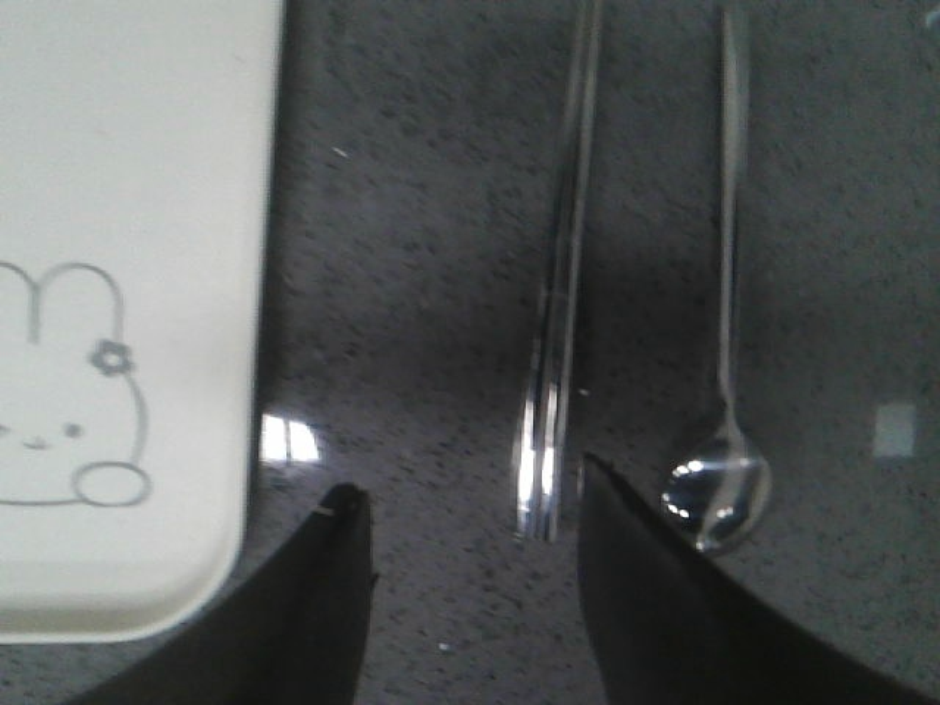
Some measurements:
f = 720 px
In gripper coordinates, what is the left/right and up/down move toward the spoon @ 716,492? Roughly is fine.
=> 80 mm to the right and 64 mm down
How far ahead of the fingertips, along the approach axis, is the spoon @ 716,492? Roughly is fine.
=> Roughly 112 mm
